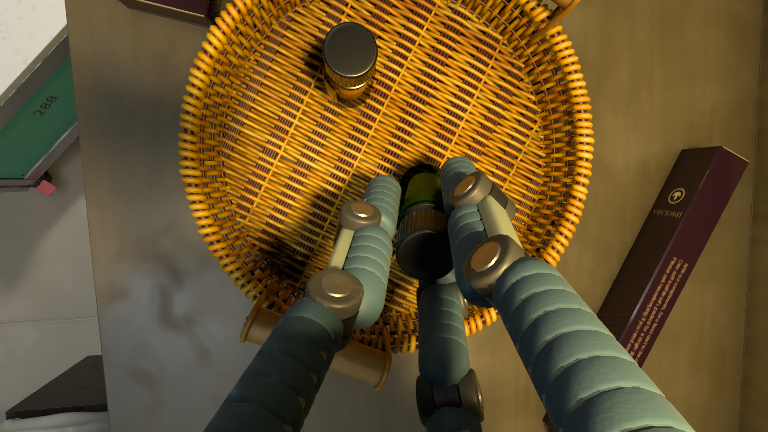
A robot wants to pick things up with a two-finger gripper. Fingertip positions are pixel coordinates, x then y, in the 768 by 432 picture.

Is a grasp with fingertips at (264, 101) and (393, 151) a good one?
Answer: No

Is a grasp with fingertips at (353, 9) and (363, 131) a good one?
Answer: Yes

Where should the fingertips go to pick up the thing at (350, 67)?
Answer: [[303, 69], [395, 76]]

